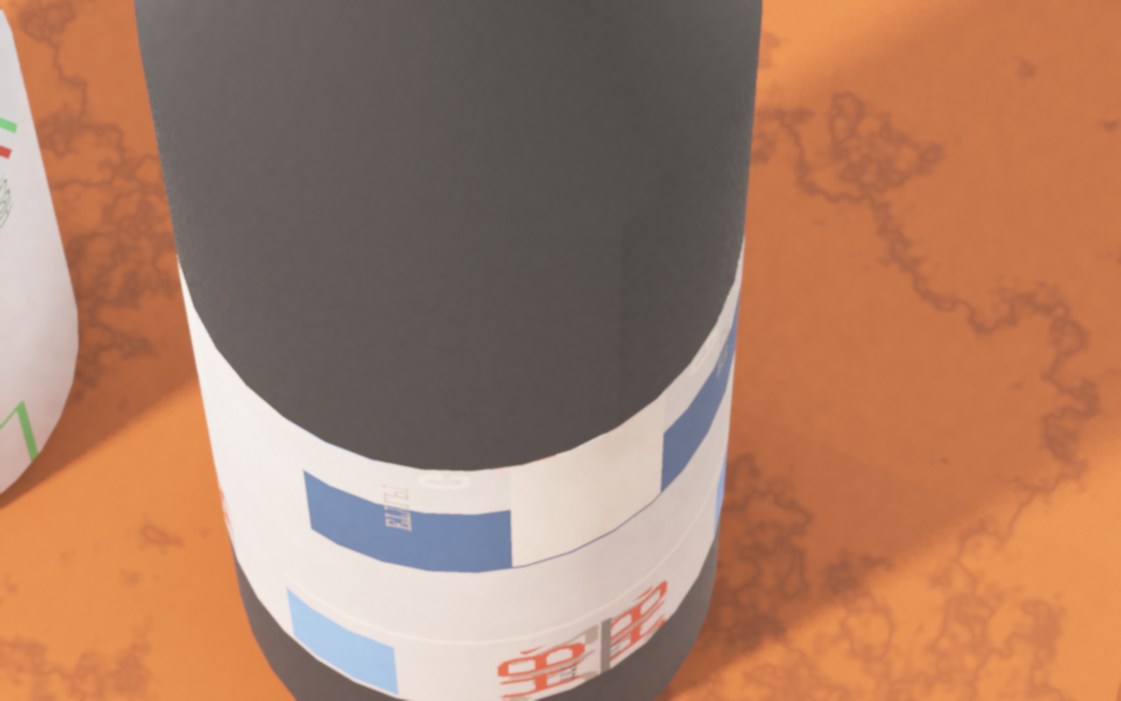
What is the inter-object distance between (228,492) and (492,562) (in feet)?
0.208

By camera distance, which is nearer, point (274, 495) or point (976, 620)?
point (274, 495)

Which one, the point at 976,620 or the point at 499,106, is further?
the point at 976,620

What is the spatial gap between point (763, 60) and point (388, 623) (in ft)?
0.571

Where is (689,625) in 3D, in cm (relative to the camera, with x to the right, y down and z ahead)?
(2.3, 4.9, 88.8)

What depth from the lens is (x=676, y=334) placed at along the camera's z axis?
0.740 metres

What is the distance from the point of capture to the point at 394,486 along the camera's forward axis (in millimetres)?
761

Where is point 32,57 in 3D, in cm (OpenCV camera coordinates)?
(-10.0, -5.6, 94.9)

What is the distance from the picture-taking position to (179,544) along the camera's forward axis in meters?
0.912

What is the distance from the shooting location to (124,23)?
3.122ft

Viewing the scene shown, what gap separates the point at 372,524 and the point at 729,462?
0.496 ft

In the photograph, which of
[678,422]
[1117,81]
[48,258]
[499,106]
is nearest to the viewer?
[499,106]

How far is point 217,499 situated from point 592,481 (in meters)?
0.160

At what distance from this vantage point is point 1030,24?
951mm

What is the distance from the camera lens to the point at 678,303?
72.9 centimetres

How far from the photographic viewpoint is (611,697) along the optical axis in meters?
0.878

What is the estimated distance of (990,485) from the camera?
3.007 ft

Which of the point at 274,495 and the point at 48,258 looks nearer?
the point at 274,495

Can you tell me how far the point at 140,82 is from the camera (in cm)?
94.7

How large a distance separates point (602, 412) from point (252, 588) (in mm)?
141

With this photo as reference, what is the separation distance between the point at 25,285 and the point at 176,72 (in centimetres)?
17.9

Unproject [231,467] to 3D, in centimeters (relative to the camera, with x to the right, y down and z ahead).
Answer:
(-5.3, 1.9, 81.2)

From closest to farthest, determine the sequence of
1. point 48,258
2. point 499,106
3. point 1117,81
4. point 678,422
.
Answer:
point 499,106, point 678,422, point 48,258, point 1117,81
